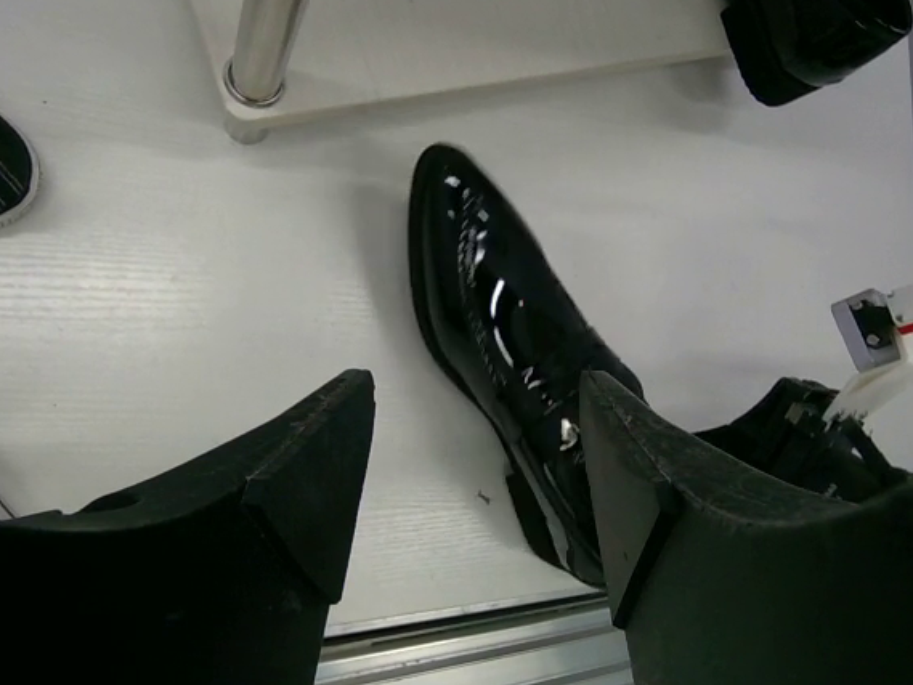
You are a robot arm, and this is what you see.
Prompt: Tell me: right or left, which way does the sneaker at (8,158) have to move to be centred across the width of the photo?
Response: Right.

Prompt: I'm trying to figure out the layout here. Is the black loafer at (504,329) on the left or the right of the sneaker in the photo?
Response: Right.

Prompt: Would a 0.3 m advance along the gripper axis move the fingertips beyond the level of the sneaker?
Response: Yep.

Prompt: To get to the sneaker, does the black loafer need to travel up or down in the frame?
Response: Up.

